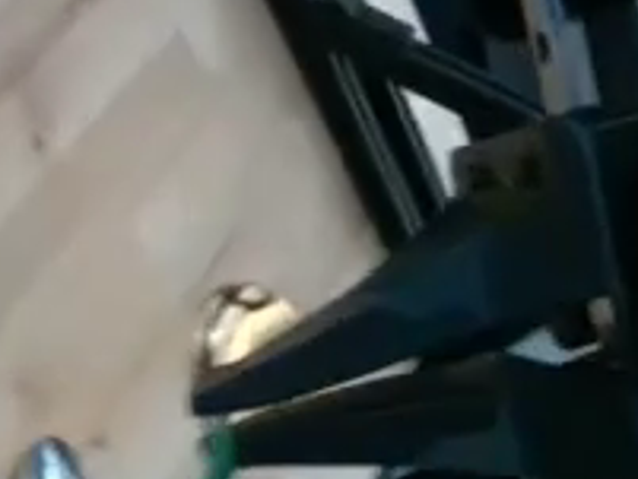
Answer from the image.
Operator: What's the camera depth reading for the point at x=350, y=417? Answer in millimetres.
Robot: 178 millimetres.
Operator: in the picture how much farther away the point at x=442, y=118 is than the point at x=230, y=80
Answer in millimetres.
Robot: 197 millimetres.
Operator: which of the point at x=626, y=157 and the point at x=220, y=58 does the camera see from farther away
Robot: The point at x=220, y=58.
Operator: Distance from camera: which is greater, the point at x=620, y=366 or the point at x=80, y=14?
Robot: The point at x=80, y=14.
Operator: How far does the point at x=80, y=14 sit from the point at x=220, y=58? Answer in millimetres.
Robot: 99 millimetres.
